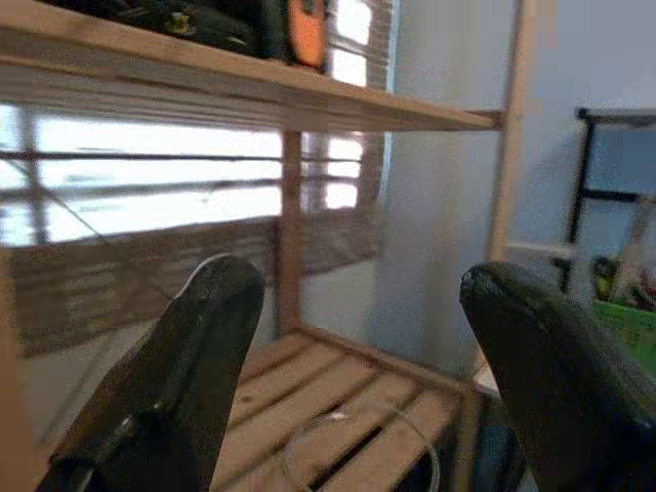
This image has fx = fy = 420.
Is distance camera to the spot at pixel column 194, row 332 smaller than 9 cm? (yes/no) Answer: Yes
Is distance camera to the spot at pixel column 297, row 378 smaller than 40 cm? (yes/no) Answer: No
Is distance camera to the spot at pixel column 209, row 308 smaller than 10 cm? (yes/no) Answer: Yes
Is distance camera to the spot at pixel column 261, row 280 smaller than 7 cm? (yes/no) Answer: No
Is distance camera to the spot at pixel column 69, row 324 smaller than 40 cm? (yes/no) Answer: No
